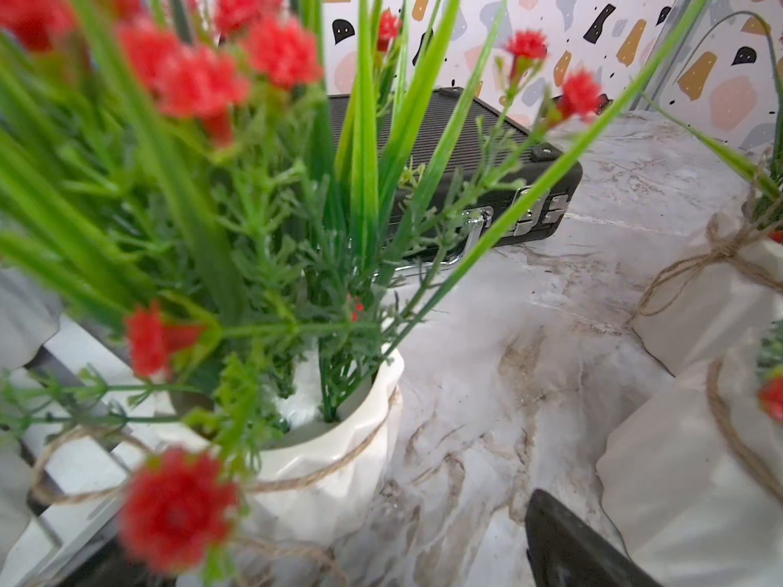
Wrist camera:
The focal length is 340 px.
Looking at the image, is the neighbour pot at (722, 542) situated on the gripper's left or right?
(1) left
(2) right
(2) right
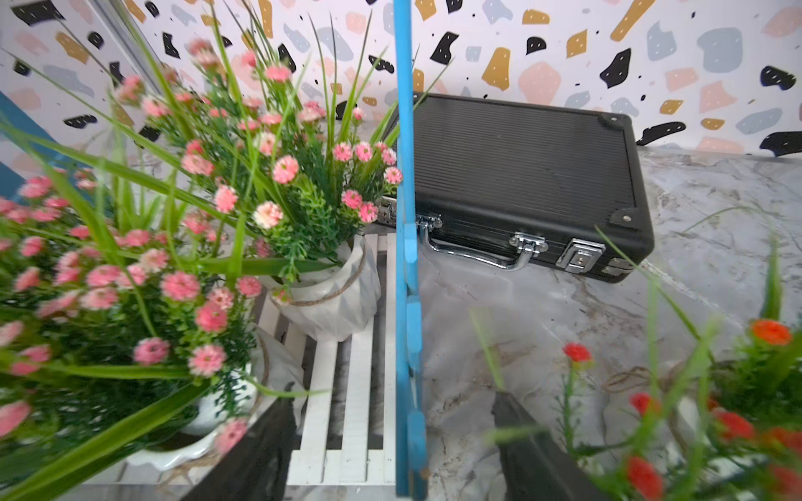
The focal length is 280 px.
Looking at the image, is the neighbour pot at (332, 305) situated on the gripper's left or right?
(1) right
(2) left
(2) left
